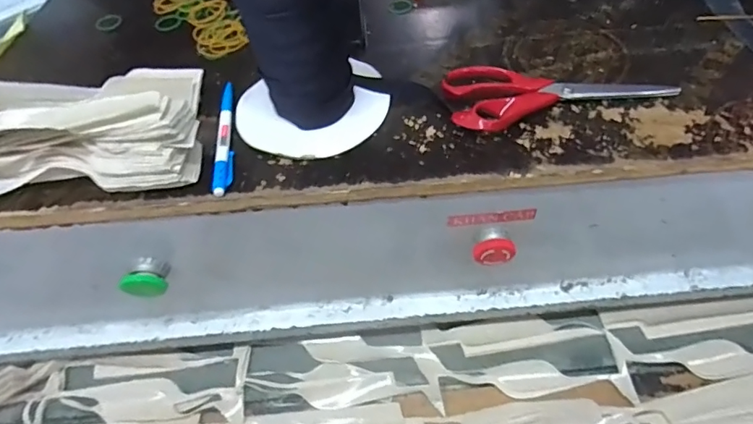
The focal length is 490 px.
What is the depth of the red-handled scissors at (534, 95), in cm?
44.5
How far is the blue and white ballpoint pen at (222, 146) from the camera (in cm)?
42.6
